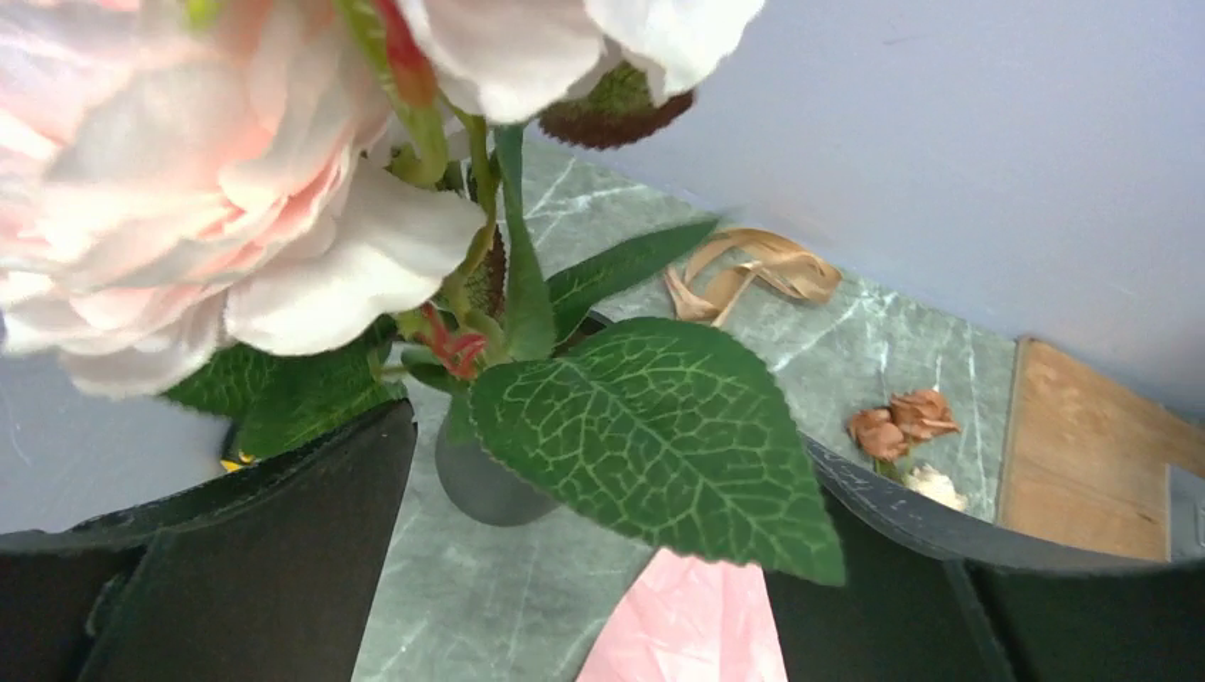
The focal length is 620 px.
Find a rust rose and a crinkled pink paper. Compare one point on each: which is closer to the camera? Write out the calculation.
Rust rose: pixel (880, 439), depth ≈ 48.9 cm
Crinkled pink paper: pixel (688, 632), depth ≈ 43.6 cm
Depths: 43.6 < 48.9
Answer: crinkled pink paper
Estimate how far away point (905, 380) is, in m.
0.562
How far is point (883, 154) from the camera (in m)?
0.460
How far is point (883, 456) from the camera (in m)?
0.492
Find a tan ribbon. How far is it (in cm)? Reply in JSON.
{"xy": [785, 263], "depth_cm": 54.9}
